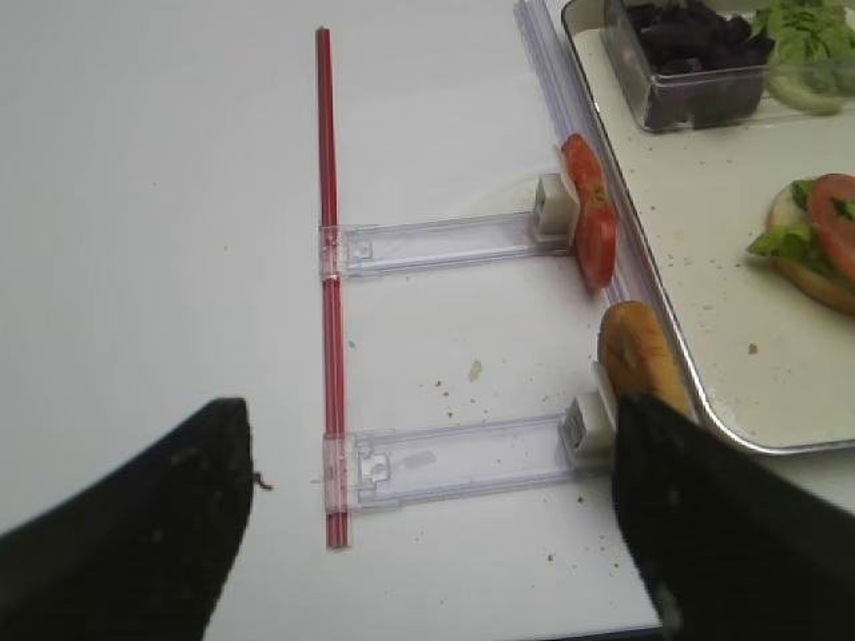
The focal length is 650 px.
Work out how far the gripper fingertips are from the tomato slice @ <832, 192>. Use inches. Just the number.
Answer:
14.0
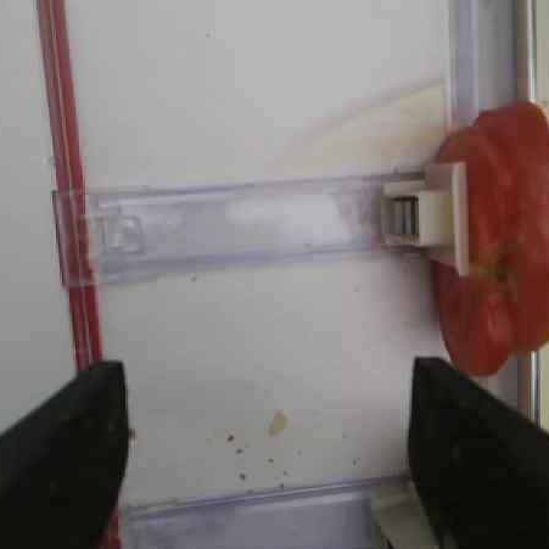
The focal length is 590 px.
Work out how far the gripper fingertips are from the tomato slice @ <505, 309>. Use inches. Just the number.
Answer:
4.8
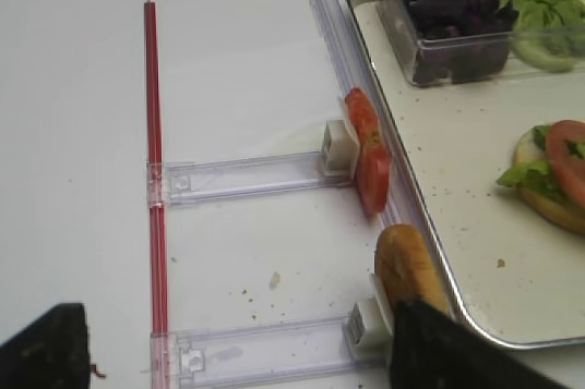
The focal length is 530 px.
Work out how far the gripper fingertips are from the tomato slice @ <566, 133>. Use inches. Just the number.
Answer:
14.0
